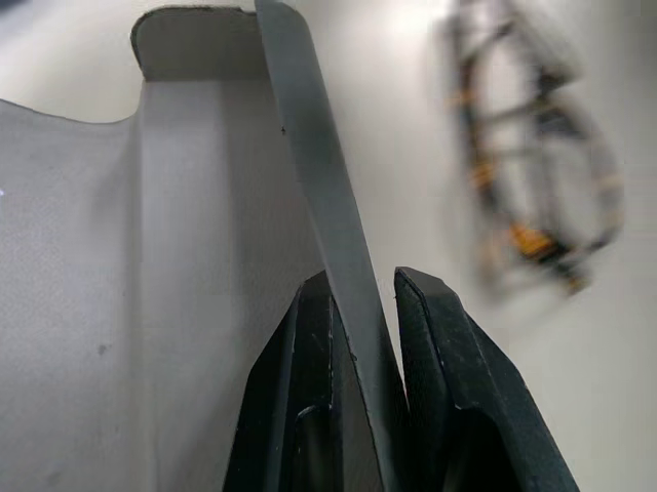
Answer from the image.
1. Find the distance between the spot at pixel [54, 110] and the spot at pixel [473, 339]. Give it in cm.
Straight line: 17.5 centimetres.
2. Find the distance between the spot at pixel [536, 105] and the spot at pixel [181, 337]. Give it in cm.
Straight line: 15.5 centimetres.
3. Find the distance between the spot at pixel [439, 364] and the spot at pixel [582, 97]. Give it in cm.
Straight line: 15.0 centimetres.
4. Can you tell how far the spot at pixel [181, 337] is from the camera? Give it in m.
Estimated at 0.106 metres.
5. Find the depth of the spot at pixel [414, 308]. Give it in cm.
I'd say 7.6 centimetres.
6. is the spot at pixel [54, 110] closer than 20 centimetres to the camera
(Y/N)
Y.
